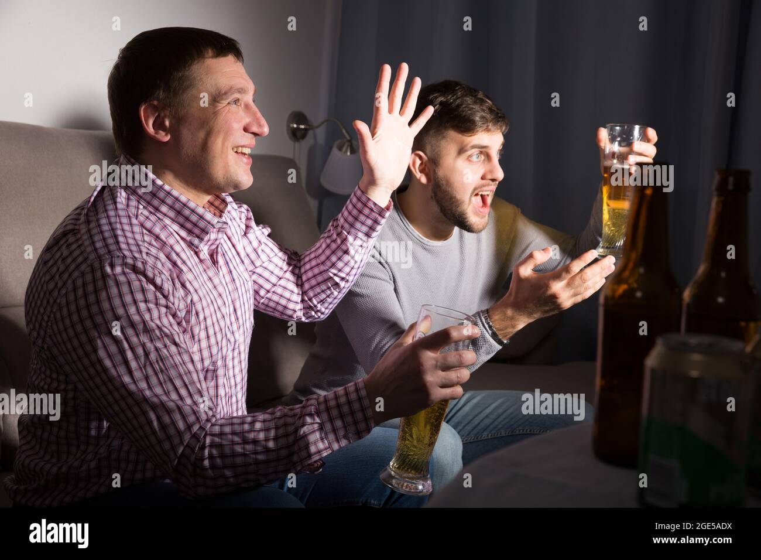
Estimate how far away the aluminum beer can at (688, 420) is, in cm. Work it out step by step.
Endpoints: (699, 334), (688, 507)
True size ≈ 12.3 cm
Size in pixels = √((699 - 688)² + (507 - 334)²) = 173 px
Focal length ≈ 740 px
Distance from the camera = focal length × true size / size in pixels = 740 × 12.3 / 173 = 52.6 cm
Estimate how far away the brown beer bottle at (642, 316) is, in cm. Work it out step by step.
Endpoints: (652, 164), (627, 468)
True size ≈ 28.7 cm
Size in pixels = √((652 - 627)² + (468 - 164)²) = 305 px
Distance from the camera = focal length × true size / size in pixels = 740 × 28.7 / 305 = 69.6 cm
